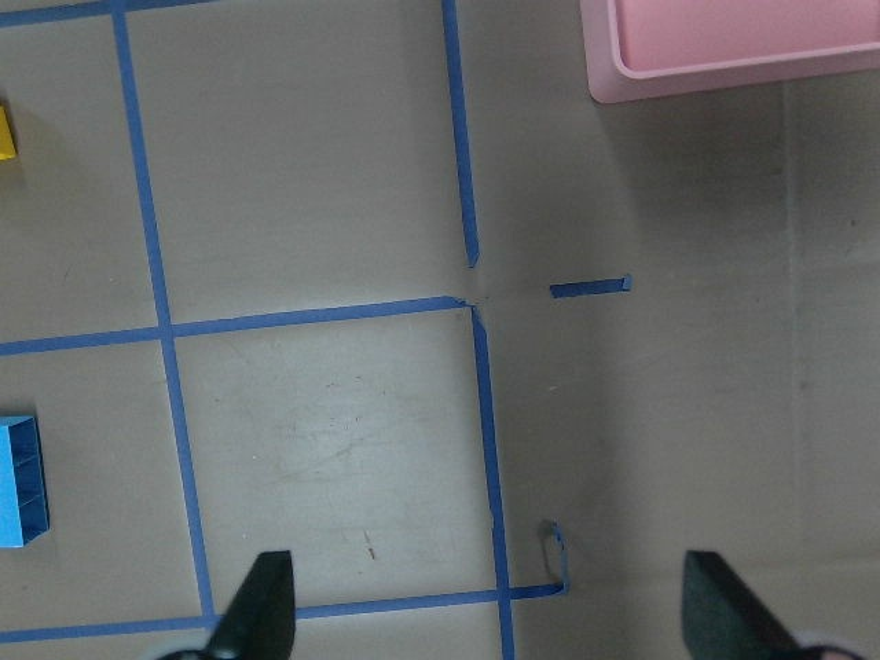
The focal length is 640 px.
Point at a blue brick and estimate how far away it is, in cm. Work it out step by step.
Position in the image: (22, 481)
Endpoints: (24, 414), (24, 546)
Apparent size = 546 - 414 = 132 px
True size: about 10.0 cm
Depth = focal length * true size / apparent size = 640 * 10.0 / 132 = 48.5 cm
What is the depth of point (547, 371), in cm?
49.3
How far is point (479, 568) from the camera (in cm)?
51.2
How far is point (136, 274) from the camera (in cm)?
48.7
